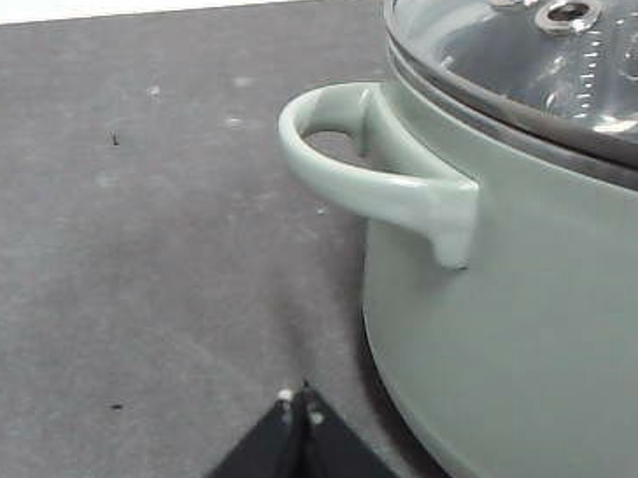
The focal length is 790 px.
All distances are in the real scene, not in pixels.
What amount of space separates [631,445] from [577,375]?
2.0cm

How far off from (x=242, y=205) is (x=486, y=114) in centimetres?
26.0

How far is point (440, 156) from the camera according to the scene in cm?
20.6

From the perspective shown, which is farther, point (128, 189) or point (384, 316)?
point (128, 189)

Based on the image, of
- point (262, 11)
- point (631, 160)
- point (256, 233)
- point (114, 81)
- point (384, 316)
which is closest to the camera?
point (631, 160)

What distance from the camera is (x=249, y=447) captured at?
108mm

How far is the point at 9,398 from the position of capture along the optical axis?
30.7cm

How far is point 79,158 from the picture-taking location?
0.490 meters

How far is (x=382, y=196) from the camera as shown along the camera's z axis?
20.2 cm

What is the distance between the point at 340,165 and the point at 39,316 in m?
0.201

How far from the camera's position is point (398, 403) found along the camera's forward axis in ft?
0.865

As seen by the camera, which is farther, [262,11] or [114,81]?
[262,11]

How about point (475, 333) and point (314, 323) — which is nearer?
point (475, 333)

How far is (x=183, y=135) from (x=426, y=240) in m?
0.327

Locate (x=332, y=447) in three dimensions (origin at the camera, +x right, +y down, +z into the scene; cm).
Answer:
(0.2, 2.9, 10.8)

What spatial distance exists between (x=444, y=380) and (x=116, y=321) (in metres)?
0.173

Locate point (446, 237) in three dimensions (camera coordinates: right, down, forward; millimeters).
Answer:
(32, 0, 201)

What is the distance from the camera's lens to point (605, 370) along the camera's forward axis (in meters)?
0.188

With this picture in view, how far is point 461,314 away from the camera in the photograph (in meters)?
0.215

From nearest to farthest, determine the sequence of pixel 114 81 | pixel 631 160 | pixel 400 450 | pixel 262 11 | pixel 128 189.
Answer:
1. pixel 631 160
2. pixel 400 450
3. pixel 128 189
4. pixel 114 81
5. pixel 262 11

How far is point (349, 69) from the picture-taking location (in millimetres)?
612

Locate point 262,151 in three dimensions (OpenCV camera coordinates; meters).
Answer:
(-0.035, -0.054, 0.492)

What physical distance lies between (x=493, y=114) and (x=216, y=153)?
12.67 inches
